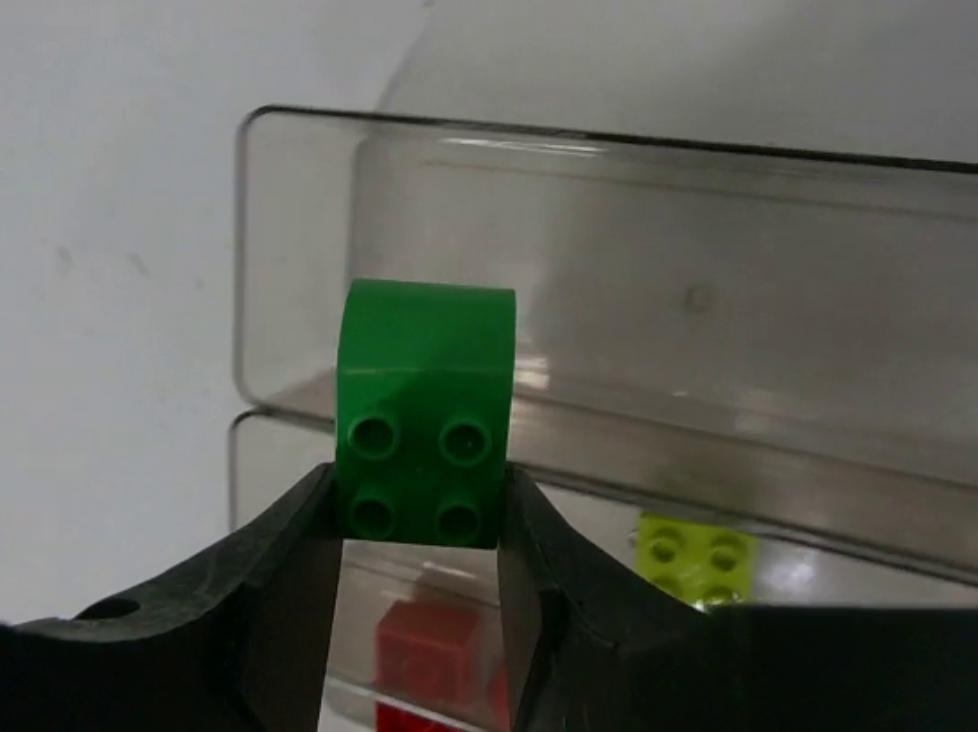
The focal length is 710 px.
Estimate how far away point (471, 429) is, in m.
0.128
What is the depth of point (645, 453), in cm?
22.0
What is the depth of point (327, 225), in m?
0.239
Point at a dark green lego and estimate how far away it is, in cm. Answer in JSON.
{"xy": [427, 411], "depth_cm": 12.7}
